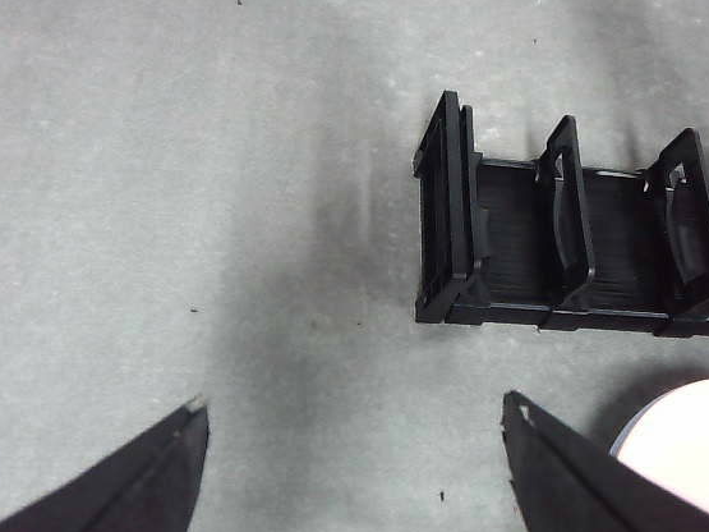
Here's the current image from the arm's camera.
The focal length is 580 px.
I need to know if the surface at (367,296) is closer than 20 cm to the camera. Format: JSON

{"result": false}

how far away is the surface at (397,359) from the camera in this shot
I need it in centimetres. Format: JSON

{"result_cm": 36.0}

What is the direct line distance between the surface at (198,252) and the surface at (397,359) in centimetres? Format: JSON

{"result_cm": 14.3}

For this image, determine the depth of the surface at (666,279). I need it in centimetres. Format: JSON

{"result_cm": 38.7}

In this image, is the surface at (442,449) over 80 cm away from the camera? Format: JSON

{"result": false}

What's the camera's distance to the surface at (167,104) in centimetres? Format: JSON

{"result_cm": 40.8}

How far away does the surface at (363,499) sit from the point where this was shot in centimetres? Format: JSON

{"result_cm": 32.7}

